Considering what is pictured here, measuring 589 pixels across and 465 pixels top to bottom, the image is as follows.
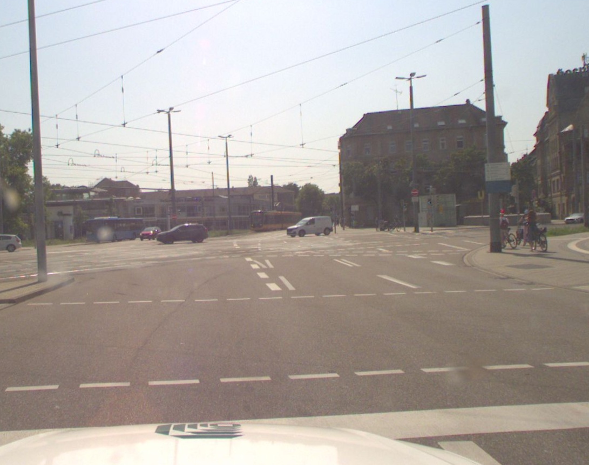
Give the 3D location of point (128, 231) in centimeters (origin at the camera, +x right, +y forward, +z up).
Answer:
(-2152, 6423, 17)

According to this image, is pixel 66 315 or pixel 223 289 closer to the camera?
pixel 66 315

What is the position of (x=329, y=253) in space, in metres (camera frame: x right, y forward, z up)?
(1.35, 25.16, -0.95)

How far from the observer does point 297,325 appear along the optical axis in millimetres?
8210

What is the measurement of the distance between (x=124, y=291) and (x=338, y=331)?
664 cm

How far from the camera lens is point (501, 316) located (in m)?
9.25

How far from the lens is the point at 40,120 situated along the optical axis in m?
13.4

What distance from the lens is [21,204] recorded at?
219ft

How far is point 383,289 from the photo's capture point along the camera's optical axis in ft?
42.1

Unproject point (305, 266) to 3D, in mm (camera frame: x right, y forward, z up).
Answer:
(208, 19022, -1190)

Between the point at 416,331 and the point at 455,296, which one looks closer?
the point at 416,331

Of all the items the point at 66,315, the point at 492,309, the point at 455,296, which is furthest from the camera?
the point at 455,296

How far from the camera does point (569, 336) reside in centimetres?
775

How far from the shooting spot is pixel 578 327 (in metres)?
8.45

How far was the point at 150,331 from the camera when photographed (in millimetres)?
7441

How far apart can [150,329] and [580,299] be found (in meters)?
8.36

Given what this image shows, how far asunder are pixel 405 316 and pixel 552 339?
7.02 feet

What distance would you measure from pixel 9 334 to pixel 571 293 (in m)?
11.1

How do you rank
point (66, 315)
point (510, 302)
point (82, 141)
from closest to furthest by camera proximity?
point (66, 315) < point (510, 302) < point (82, 141)

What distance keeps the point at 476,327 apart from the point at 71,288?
9.42 metres

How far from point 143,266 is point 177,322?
11.6 metres

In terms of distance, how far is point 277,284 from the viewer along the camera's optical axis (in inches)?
541

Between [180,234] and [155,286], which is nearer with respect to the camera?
[155,286]
